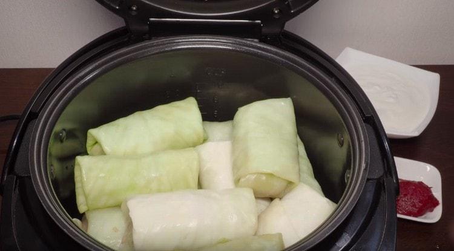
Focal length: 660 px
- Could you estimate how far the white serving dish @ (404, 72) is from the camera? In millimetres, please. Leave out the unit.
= 674
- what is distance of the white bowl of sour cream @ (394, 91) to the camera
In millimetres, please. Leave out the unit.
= 662
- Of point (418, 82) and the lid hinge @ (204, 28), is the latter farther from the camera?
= no
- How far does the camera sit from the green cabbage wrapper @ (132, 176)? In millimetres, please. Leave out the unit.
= 507
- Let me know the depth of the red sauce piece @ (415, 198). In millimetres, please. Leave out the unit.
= 576
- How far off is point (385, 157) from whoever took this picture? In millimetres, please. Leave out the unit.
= 487
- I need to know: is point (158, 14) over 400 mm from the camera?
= yes
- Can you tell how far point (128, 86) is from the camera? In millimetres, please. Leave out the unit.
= 542
